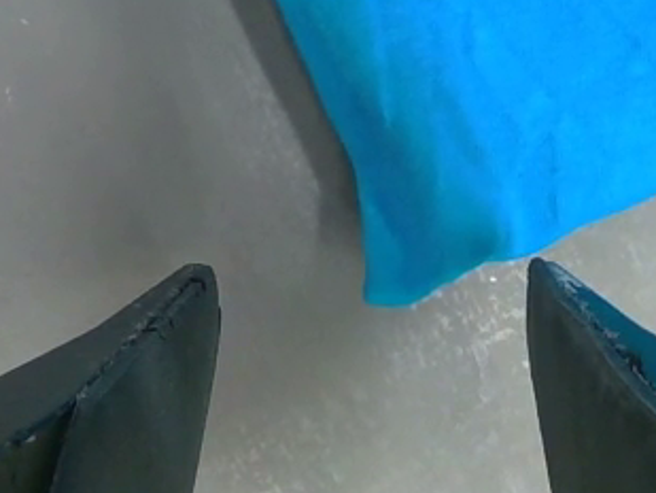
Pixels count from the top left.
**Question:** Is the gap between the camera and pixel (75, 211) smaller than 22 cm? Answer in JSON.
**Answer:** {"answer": true}

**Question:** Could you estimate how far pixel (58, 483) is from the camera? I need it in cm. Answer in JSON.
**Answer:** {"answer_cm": 7.9}

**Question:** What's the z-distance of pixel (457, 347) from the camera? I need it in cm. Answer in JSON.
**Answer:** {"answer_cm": 18.0}

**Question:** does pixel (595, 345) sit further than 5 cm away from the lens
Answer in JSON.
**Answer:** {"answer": true}

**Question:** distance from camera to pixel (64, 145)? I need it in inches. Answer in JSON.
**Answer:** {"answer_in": 6.0}

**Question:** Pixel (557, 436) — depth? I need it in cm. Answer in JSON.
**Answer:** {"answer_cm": 12.4}

